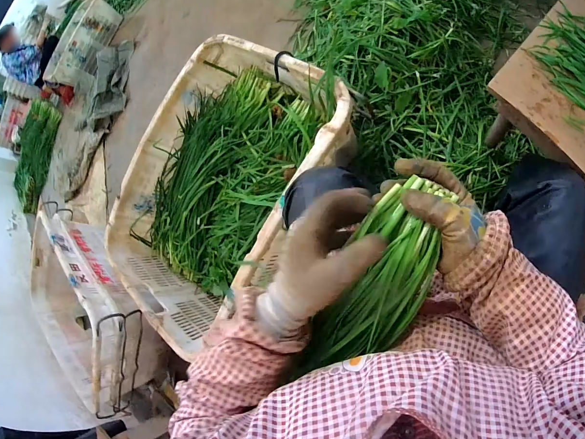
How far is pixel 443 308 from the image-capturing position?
1.058 feet

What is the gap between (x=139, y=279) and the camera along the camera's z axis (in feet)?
2.44

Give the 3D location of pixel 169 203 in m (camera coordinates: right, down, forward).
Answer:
(-0.375, -0.044, 0.845)

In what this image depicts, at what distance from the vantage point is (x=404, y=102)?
25.89 inches

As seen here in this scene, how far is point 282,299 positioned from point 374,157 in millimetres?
598

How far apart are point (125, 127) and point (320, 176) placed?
1.38m

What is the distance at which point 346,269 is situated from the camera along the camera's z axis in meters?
0.24

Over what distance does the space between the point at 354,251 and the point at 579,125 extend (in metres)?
0.42

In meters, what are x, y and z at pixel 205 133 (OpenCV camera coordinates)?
(-0.241, -0.226, 0.756)

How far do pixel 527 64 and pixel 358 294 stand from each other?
445 millimetres

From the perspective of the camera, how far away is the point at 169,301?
750 mm

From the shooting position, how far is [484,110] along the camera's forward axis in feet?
2.12

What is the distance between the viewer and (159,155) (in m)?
0.77

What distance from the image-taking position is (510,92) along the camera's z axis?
33.1 cm

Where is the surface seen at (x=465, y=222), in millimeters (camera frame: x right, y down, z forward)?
(153, 4, 233)

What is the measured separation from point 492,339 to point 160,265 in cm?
90.3

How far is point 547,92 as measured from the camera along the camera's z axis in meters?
0.30

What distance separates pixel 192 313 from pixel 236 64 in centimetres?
67.4
